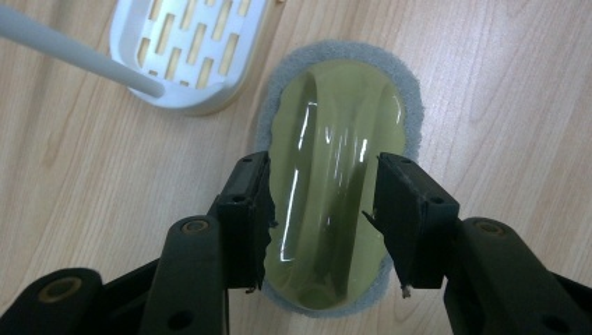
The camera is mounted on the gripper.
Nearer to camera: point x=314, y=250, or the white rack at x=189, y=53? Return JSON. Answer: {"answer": "point x=314, y=250"}
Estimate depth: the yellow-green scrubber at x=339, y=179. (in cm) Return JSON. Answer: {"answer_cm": 12.9}
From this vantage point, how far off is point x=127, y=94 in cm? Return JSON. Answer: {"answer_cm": 17.6}
